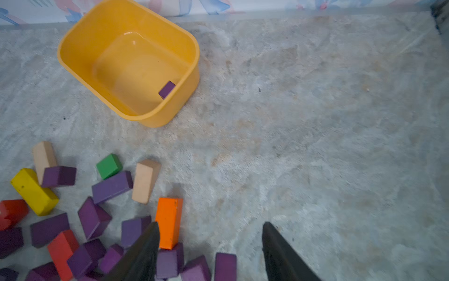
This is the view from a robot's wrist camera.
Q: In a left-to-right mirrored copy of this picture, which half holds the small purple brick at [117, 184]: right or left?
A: Right.
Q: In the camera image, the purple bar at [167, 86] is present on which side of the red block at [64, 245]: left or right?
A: Right.
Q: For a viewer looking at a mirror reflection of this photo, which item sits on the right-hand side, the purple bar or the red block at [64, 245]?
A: The red block.
